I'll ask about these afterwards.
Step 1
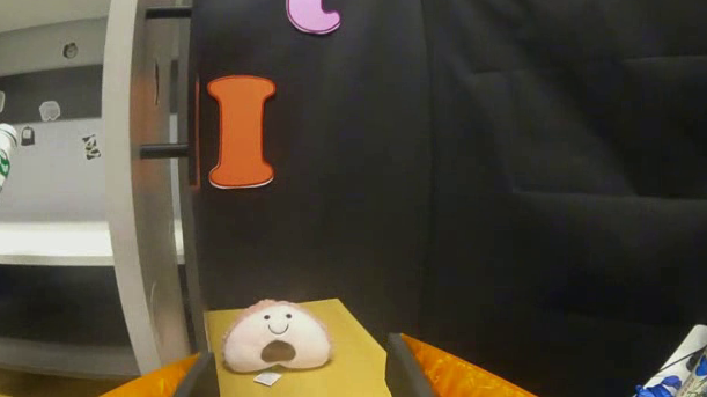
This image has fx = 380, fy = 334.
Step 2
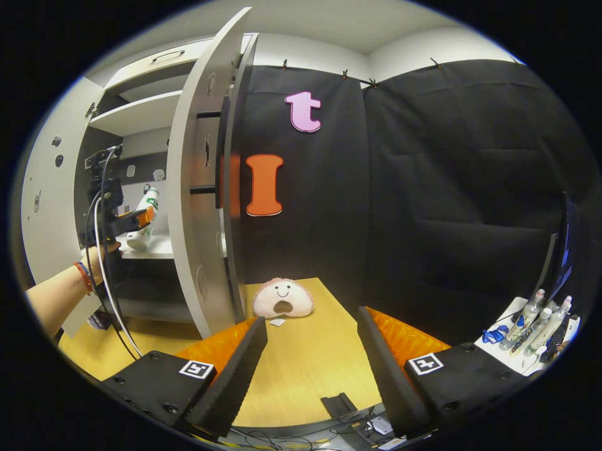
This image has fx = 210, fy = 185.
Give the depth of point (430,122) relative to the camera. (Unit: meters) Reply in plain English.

From the viewpoint of this photo, point (430,122) is 0.711 m away.

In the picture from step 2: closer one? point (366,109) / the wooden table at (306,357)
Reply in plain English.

Of point (366,109) and the wooden table at (306,357), the camera is closer to the wooden table at (306,357).

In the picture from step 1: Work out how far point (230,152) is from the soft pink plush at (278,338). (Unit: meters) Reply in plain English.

The soft pink plush at (278,338) lies at a distance from point (230,152) of about 0.556 m.

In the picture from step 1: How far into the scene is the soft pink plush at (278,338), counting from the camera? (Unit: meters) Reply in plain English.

The estimated depth of the soft pink plush at (278,338) from the camera is 0.663 m.

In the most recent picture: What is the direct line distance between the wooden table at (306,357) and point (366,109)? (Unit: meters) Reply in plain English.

The direct distance between the wooden table at (306,357) and point (366,109) works out to 1.444 m.

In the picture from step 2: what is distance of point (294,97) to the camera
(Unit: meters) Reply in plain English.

The camera sees point (294,97) at a depth of 0.905 m.

